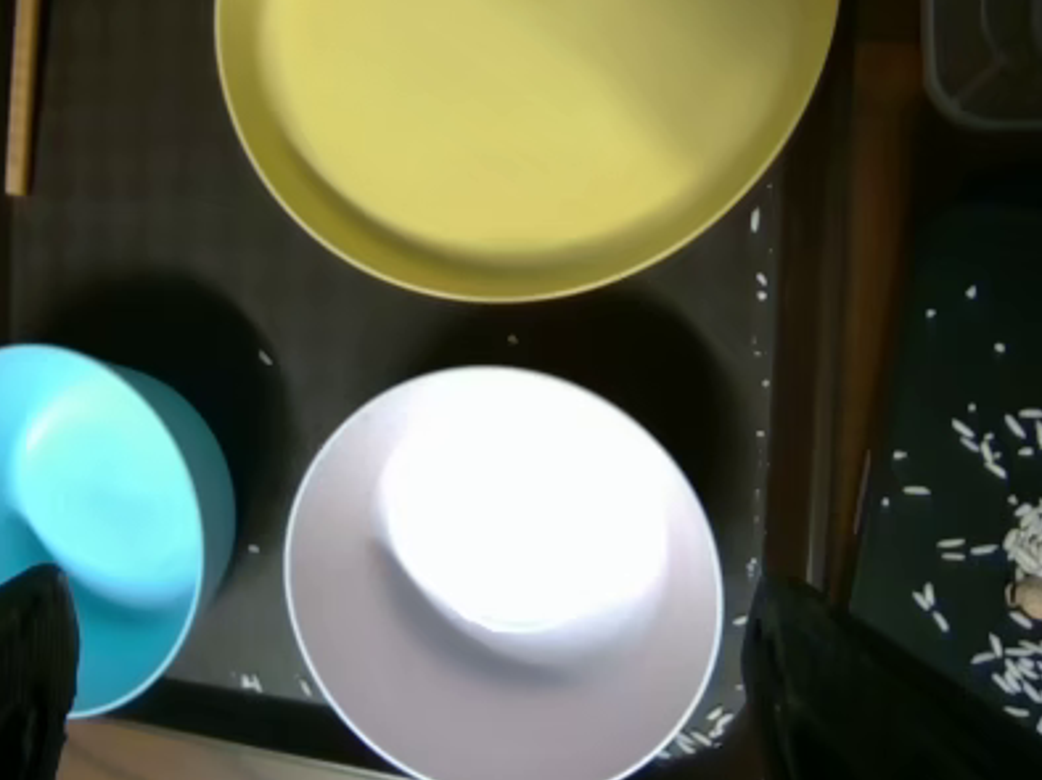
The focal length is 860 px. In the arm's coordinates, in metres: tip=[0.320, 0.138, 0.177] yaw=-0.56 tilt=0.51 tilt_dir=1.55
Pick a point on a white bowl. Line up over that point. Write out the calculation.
White bowl: at (503, 583)
Spot straight below the gripper: (560, 444)
Error right in the image ≈ -0.018 m
Error up in the image ≈ -0.045 m
Image right, in the arm's axes = (cos(yaw), sin(yaw)) = (cos(-0.56), sin(-0.56)) = (0.847, -0.531)
Image up, in the arm's axes = (-sin(yaw), cos(yaw)) = (0.531, 0.847)
Move = error right × image right + error up × image up = -0.018 × (0.847, -0.531) + (-0.045) × (0.531, 0.847) = (-0.039, -0.029) m
New position = tip + move = (0.320, 0.138) + (-0.039, -0.029) = (0.281, 0.109) m
Length of the move = √((-0.039)² + (-0.029)²) = 0.049 m
Lined up before the move (within 0.02 m)? 0.049 ≥ 0.02, so no
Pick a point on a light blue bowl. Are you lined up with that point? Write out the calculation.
Light blue bowl: at (56, 442)
Spot straight below the gripper: (560, 444)
Error right in the image ≈ -0.185 m
Error up in the image ≈ -0.008 m
Image right, in the arm's axes = (cos(yaw), sin(yaw)) = (cos(-0.56), sin(-0.56)) = (0.847, -0.531)
Image up, in the arm's axes = (-sin(yaw), cos(yaw)) = (0.531, 0.847)
Move = error right × image right + error up × image up = -0.185 × (0.847, -0.531) + (-0.008) × (0.531, 0.847) = (-0.161, 0.091) m
New position = tip + move = (0.320, 0.138) + (-0.161, 0.091) = (0.159, 0.229) m
Length of the move = √((-0.161)² + 0.091²) = 0.185 m
Lined up (within 0.02 m)? 0.185 ≥ 0.02, so no
